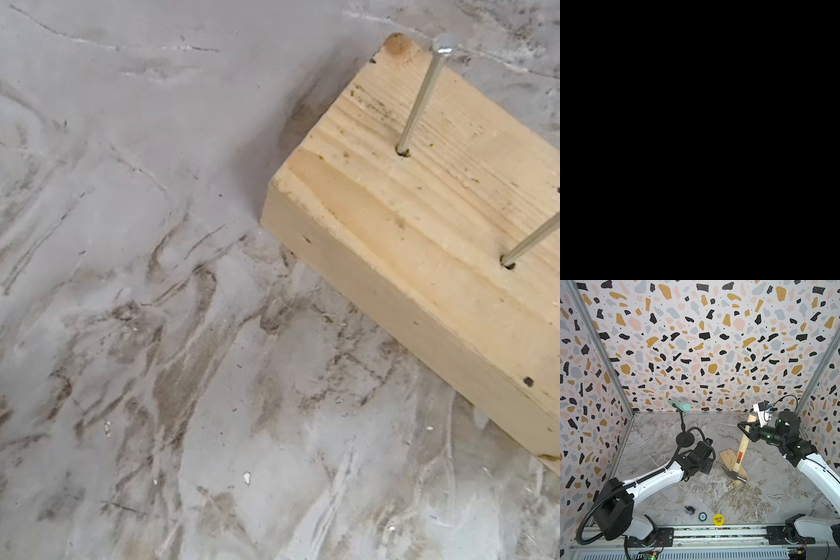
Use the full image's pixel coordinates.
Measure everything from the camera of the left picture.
The spot at x=230, y=53 is how far from the camera (cm)? Answer in JSON. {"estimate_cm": 25.6}
The spot at x=346, y=149 is how far from the camera (cm)? Answer in JSON. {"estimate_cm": 20.6}
The spot at x=553, y=507 is how far from the camera (cm)? Answer in JSON. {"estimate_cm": 22.2}
The spot at x=76, y=289 is how far from the camera (cm)? Answer in JSON. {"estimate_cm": 21.8}
The spot at x=398, y=149 is how far from the camera (cm)? Answer in JSON. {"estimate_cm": 20.7}
The spot at x=225, y=441 is how far from the camera (cm)? Answer in JSON. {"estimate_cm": 21.0}
If you stretched a string from the spot at x=323, y=322 straight to the spot at x=346, y=149, how long would it be (cm)? Answer in JSON. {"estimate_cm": 6.5}
Work out how far the spot at x=323, y=322 is from the camera's viewpoint. In cm, please. Answer in JSON. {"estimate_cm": 22.9}
